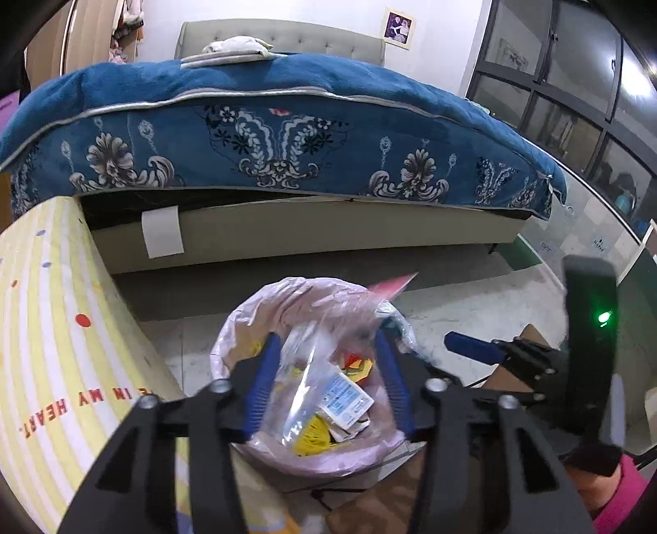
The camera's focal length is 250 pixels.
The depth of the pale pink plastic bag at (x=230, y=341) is 28.7 centimetres.
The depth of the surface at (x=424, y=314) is 74.4 centimetres.
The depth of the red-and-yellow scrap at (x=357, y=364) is 40.8 centimetres.
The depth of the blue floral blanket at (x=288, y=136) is 36.0 centimetres.
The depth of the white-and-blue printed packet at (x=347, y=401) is 35.5 centimetres.
